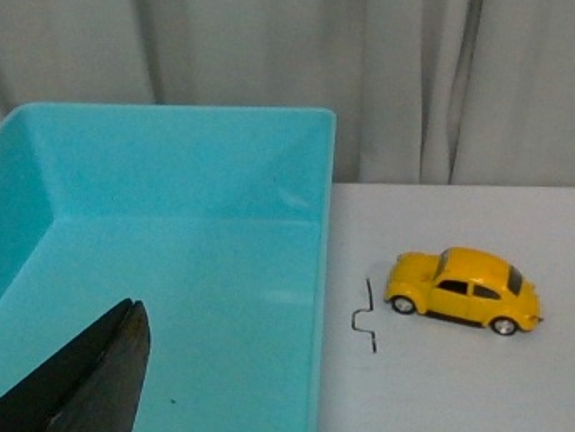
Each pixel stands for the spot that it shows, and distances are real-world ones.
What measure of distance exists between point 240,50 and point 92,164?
149 mm

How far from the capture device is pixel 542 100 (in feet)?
1.741

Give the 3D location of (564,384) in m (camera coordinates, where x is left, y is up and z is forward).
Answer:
(-0.176, -0.107, 0.416)

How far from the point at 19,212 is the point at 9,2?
0.165m

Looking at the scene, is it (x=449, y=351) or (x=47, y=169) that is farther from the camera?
(x=47, y=169)

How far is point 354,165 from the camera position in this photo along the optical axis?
605 mm

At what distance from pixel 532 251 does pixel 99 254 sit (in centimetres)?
34.1

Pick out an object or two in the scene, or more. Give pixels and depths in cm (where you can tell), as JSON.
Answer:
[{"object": "teal bin", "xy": [314, 257]}, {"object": "small bent black wire", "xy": [370, 301]}, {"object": "toy", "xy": [464, 289], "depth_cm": 44.3}]

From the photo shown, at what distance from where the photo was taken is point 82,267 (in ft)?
1.706

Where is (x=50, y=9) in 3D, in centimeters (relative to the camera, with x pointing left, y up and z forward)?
(17.9, 15.8, 51.1)

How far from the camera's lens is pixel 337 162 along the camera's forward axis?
605 mm

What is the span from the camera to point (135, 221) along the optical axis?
564mm

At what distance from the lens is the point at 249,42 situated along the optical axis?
1.710 feet

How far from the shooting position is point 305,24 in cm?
52.4

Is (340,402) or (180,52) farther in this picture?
(180,52)

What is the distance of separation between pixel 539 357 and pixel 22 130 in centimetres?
40.8

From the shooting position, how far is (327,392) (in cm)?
41.9

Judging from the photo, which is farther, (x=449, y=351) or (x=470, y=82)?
(x=470, y=82)
